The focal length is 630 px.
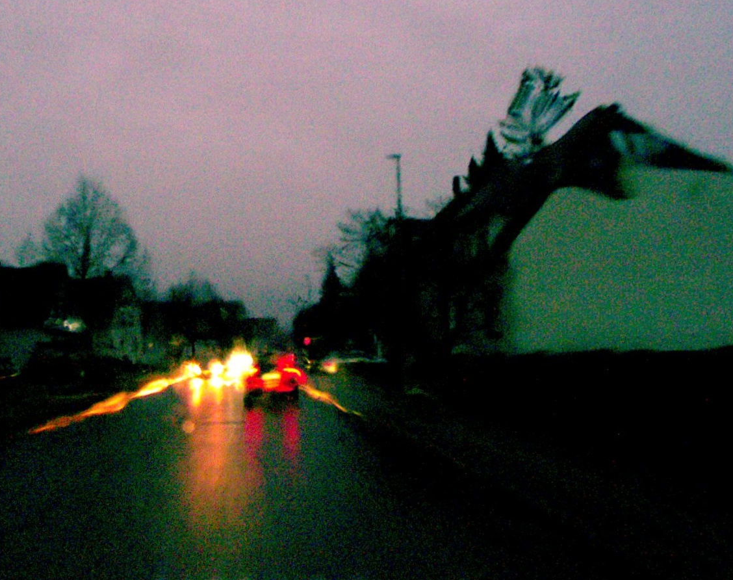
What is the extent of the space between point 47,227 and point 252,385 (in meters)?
16.8

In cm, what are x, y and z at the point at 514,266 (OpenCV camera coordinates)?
(484, -71, 2335)

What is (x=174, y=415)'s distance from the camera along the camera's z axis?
15457mm

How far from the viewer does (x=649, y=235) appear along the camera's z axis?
23674 millimetres

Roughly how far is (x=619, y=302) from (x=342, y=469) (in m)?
17.5

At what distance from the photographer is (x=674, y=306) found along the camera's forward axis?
23462mm

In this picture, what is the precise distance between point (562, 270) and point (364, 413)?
37.1 feet

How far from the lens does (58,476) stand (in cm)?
723

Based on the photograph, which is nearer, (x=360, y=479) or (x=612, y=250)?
(x=360, y=479)

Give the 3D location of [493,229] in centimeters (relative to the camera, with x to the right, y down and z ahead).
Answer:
(445, -214, 2520)

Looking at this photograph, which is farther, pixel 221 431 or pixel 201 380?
pixel 201 380

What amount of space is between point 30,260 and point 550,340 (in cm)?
2378

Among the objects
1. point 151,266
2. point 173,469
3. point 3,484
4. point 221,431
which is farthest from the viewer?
point 151,266

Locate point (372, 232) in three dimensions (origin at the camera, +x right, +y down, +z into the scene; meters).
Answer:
(-0.04, -2.09, 24.64)

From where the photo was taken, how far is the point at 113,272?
98.9ft

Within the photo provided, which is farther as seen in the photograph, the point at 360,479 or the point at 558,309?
the point at 558,309

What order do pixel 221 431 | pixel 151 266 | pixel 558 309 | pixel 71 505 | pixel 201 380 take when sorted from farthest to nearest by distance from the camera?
pixel 201 380 > pixel 151 266 > pixel 558 309 > pixel 221 431 > pixel 71 505

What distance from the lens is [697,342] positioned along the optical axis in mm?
23424

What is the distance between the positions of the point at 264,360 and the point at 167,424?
6.35 m

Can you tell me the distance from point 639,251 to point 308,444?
16962 mm

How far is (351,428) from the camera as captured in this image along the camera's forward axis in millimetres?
12586

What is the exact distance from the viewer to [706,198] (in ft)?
78.5

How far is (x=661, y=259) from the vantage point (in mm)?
23589
